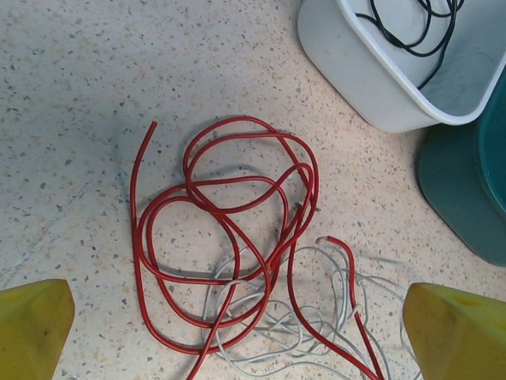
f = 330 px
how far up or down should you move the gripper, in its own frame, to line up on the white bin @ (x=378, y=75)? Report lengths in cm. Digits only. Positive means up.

3.1

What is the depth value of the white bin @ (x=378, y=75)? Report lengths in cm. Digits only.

23.3

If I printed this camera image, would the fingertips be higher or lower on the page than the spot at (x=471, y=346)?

higher

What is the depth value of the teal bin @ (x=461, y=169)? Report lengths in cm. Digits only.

25.1

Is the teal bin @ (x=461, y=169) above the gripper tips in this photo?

yes

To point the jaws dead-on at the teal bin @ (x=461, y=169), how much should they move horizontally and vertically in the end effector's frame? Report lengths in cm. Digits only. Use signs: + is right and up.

(17.0, -3.6)

